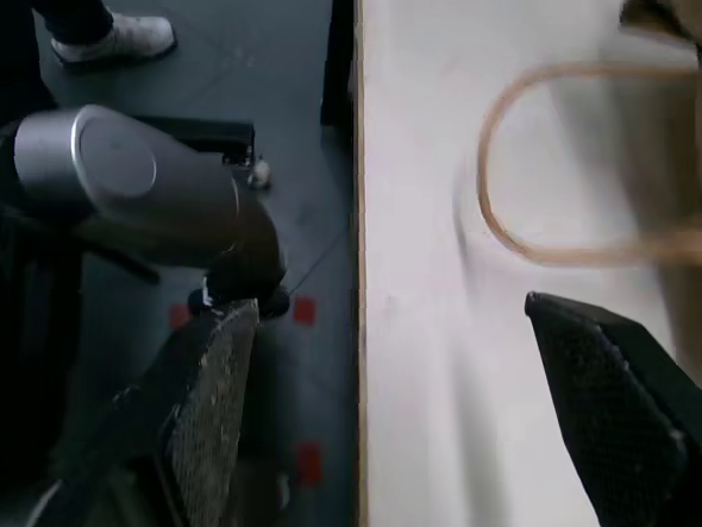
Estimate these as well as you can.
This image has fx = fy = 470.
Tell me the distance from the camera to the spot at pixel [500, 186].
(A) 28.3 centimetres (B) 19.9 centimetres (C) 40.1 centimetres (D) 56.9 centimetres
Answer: (B)
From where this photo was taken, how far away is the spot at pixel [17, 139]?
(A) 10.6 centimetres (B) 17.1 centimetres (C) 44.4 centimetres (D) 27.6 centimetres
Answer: (D)
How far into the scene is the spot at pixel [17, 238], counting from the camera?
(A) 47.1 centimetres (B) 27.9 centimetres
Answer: (B)
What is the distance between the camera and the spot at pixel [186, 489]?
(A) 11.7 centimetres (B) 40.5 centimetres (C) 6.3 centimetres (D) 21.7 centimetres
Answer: (C)
